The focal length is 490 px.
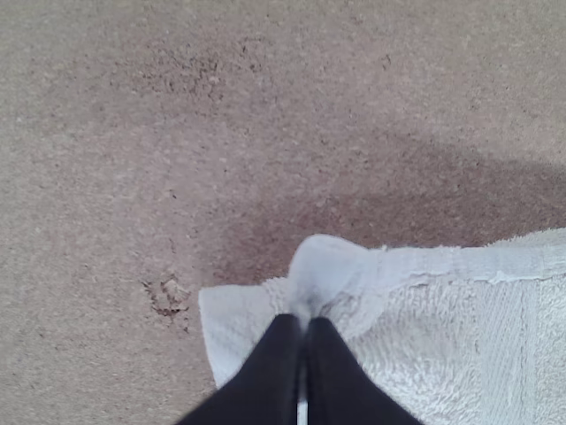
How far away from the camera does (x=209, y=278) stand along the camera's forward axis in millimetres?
146

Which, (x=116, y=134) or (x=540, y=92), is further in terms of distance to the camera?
(x=540, y=92)

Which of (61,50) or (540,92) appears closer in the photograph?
(61,50)

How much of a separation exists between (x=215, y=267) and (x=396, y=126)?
2.89 inches

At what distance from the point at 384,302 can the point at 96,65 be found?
120mm

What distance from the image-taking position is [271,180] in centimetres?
14.9

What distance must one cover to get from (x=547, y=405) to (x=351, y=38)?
0.162 m

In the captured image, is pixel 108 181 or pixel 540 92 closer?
pixel 108 181

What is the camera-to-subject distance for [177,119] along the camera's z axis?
0.144m

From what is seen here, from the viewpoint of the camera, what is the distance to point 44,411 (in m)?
0.137

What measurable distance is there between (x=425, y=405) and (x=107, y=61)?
157 mm

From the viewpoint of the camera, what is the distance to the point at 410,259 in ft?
0.488

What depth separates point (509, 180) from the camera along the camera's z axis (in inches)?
6.36

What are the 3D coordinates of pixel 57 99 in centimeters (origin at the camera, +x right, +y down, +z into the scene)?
(-8.2, -4.0, 13.8)

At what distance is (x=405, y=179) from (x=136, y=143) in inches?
3.40

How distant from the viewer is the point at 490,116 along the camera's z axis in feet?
0.526

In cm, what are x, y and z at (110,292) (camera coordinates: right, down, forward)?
(-6.1, 2.2, 14.1)

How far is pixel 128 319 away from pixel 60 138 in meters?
0.063

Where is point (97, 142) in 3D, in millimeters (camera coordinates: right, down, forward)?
(-66, -25, 140)

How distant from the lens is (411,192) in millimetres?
156

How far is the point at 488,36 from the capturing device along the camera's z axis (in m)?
0.161
